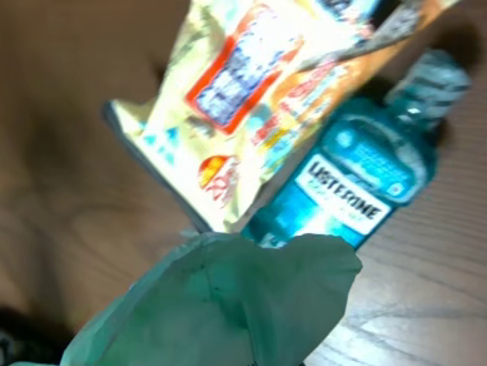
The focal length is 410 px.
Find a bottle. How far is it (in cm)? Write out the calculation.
Location: (366, 169)
Endpoints: (326, 125), (405, 204)
Span in pixels = sqrt((405 - 326)**2 + (204 - 125)**2) = 112 px
True span ~ 6.8 cm
Distance = focal length * true span / span in pixels = 410 * 6.8 / 112 = 24.9 cm
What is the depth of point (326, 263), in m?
0.091
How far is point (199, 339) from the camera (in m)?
0.072
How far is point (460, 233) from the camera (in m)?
0.263
